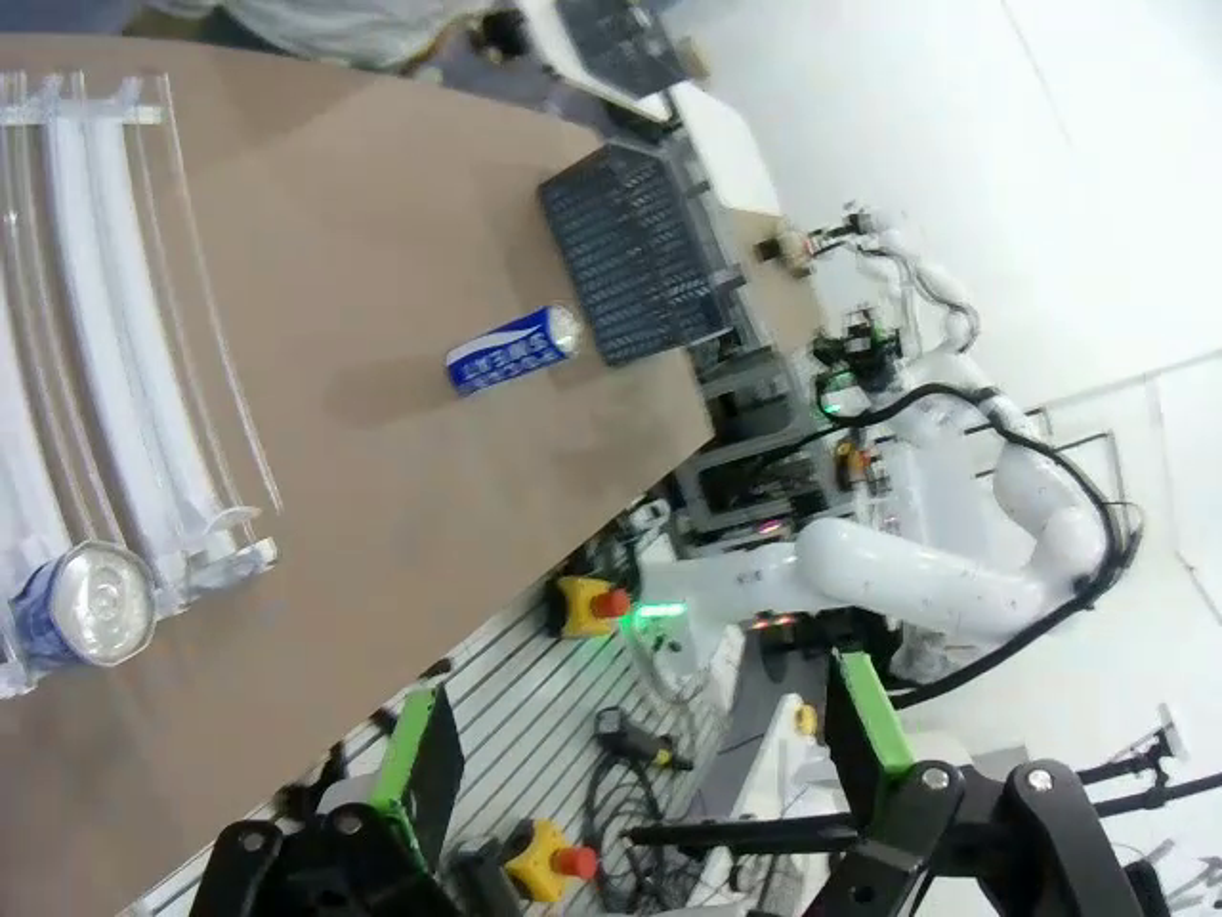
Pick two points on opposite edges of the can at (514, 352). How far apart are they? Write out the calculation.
Real size: about 5.0 cm
Opposite edges: (505, 325), (522, 373)
Apparent size = sqrt((522 - 505)^2 + (373 - 325)^2) = 51 px
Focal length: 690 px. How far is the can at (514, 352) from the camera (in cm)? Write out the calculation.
Depth = focal length * real size / apparent size = 690 * 5.0 / 51 = 67.6 cm
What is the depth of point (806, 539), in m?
0.935
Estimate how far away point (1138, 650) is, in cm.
265.1
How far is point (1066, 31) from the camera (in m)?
2.700
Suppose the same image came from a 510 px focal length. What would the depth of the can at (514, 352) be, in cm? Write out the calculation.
Depth = focal length * real size / apparent size = 510 * 5.0 / 51 = 50.0 cm
